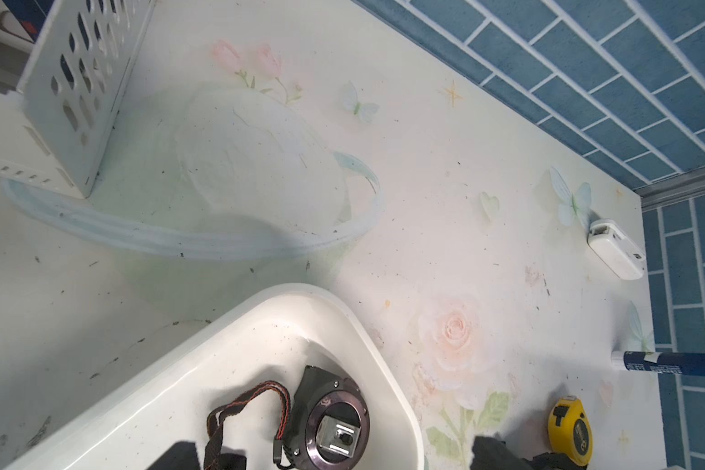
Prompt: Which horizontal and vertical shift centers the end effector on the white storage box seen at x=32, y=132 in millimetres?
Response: 140 mm left, 78 mm up

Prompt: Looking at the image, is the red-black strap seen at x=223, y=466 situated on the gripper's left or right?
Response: left

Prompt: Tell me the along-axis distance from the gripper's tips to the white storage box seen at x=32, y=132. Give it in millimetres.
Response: 92 mm

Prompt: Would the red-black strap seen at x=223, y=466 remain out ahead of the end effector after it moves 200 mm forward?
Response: no

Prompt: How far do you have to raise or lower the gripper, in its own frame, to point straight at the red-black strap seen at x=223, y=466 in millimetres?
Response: 110 mm down

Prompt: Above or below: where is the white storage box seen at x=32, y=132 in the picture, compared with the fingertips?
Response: above

